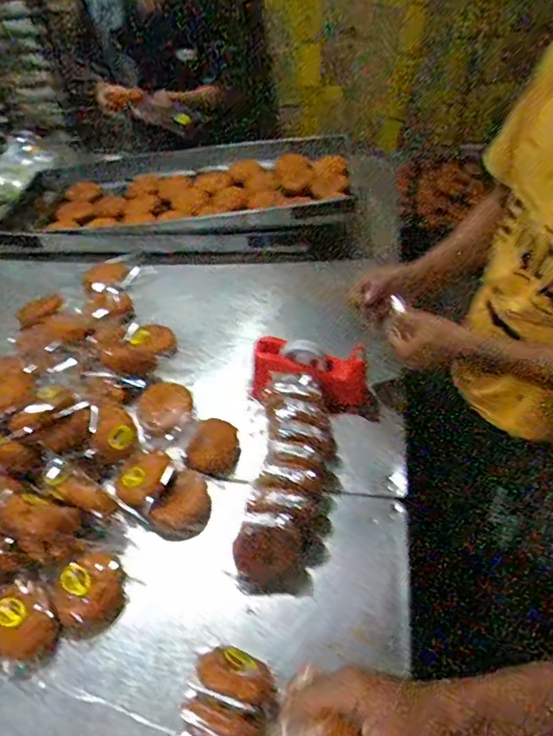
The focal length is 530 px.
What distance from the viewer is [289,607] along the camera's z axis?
709mm

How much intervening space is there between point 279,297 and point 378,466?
1.526 ft

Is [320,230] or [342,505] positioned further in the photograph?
[320,230]

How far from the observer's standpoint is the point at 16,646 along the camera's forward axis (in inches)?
26.30

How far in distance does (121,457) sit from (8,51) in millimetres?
2139

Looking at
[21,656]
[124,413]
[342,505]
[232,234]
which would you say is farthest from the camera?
[232,234]

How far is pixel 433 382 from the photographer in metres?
0.950

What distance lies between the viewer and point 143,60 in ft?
4.777

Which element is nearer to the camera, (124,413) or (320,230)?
(124,413)

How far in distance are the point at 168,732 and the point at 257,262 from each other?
943 millimetres

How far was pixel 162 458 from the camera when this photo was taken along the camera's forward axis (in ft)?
2.732

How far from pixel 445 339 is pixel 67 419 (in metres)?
0.630

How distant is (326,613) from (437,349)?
0.461 metres

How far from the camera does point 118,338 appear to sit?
3.436 ft

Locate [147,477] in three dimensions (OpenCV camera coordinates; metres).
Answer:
(-0.194, 0.165, 0.796)

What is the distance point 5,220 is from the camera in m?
1.332

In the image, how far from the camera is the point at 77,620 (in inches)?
27.03

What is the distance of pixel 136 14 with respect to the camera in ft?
4.538

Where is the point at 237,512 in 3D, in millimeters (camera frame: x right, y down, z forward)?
(-59, 219, 803)

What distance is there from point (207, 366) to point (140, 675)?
0.539 meters

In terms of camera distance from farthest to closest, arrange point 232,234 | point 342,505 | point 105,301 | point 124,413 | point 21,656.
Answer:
point 232,234 → point 105,301 → point 124,413 → point 342,505 → point 21,656

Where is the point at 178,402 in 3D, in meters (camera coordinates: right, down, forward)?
(-0.173, 0.061, 0.936)

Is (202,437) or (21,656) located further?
(202,437)
